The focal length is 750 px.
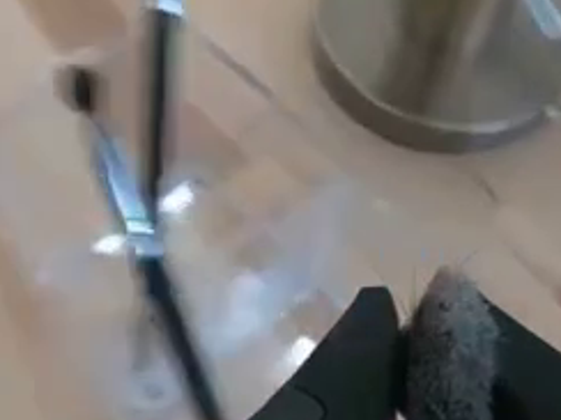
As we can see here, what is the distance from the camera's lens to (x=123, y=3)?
274 millimetres

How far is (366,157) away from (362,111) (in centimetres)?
1.6

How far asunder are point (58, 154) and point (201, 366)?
8.5 cm

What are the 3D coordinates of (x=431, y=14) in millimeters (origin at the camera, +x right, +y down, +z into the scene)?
(49, -63, 237)

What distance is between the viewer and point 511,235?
0.240 metres

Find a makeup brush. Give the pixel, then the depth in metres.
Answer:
[444,372], 0.083 metres

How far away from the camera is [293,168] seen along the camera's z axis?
0.249m

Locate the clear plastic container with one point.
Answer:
(214, 262)

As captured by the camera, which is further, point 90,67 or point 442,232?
point 90,67

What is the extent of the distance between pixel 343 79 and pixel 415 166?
0.124ft

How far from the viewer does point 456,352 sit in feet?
0.273

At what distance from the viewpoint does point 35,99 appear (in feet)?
0.849

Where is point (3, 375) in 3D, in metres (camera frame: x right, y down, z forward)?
(-0.079, 0.047, 0.223)

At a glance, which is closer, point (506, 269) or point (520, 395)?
point (520, 395)

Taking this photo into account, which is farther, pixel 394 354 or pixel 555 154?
pixel 555 154

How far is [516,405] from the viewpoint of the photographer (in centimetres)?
7.0

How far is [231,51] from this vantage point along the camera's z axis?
0.267 m

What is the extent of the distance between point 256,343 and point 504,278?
81mm

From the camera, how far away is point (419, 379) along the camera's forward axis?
84 mm
